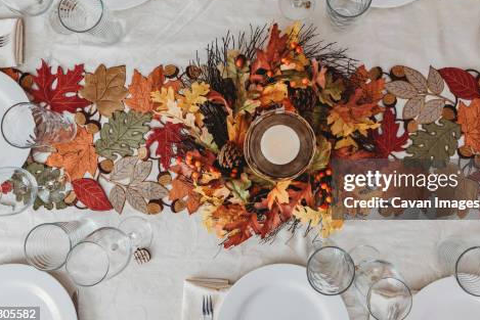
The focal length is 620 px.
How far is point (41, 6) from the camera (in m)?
1.335
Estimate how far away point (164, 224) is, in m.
1.301
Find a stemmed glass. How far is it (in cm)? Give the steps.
Pixel: (106, 252)
Endpoints: (70, 276), (148, 223)
Size in pixels = sqrt((148 - 70)**2 + (276 - 223)**2) = 94 px
Actual size ~ 19.2 cm
Distance from the camera = focal length * actual size / size in pixels = 620 * 19.2 / 94 = 126.6 cm
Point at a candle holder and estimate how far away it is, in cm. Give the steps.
Pixel: (278, 151)
Endpoints: (246, 160), (313, 131)
Size in pixels = sqrt((313 - 246)**2 + (160 - 131)**2) = 73 px
Actual size ~ 13.6 cm
Distance from the camera = focal length * actual size / size in pixels = 620 * 13.6 / 73 = 115.5 cm
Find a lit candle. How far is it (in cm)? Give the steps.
Pixel: (279, 144)
Endpoints: (261, 138), (298, 151)
Size in pixels = sqrt((298 - 261)**2 + (151 - 138)**2) = 39 px
Actual size ~ 7.3 cm
Distance from the camera = focal length * actual size / size in pixels = 620 * 7.3 / 39 = 116.1 cm
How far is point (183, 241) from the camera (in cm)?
129.8
